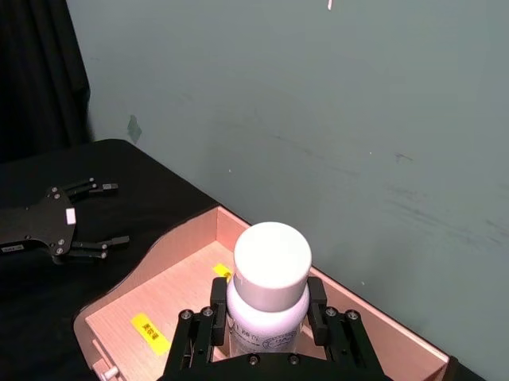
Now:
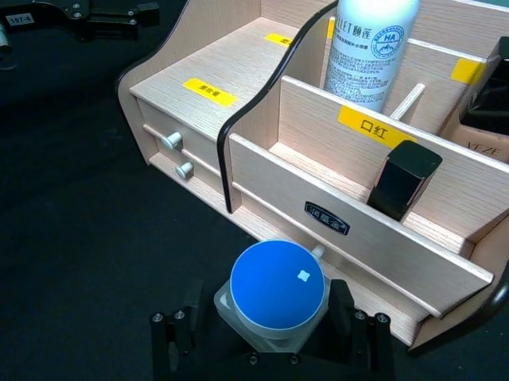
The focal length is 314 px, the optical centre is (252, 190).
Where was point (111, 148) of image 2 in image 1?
[63, 342]
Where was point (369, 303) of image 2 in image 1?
out of view
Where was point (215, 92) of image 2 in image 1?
[155, 334]
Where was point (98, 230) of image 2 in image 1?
out of view
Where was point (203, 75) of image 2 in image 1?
[150, 309]
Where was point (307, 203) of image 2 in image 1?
out of view
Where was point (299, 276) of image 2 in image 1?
out of view
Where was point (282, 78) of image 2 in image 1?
hidden
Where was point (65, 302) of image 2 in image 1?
out of view
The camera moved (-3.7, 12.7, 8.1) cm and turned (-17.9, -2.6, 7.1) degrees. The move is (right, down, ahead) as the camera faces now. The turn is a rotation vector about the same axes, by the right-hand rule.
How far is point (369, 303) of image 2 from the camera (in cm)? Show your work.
Same point in image 1: out of view, so can't triangulate
Depth ≈ 21.5 cm
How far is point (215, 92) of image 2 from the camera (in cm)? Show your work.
Same point in image 1: (155, 334)
Lens distortion: small
Corrected for the turn = (155, 334) rotated by (17.9, 2.6, -7.1) degrees = (189, 235)
Shift in y = 235 - 92 = 143 px
Pixels from centre = 235 - 190 = 45 px
Depth = (focal length · move down - pixels from centre · move ahead) / shift = (314 · 12.7 - 45 · 8.1) / 143 = (3987.8 - 364.5) / 143 = 3623.3 / 143 = 25.3 cm
